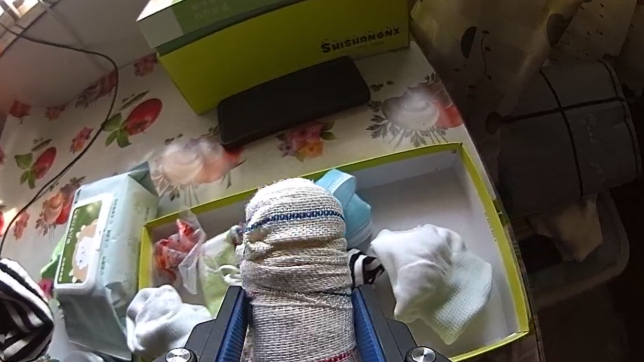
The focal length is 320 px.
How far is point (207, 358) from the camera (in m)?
0.078
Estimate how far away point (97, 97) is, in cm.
48.1
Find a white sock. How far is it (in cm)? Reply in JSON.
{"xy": [434, 280], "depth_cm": 18.0}
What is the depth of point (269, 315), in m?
0.104
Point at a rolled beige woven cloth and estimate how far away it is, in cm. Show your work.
Position in the image: (298, 274)
Endpoints: (246, 291), (351, 277)
Span in pixels = sqrt((351 - 246)^2 + (291 - 277)^2) = 106 px
True span: about 3.8 cm
Depth = focal length * true span / span in pixels = 320 * 3.8 / 106 = 11.5 cm
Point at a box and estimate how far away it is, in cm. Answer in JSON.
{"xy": [515, 269], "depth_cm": 17.4}
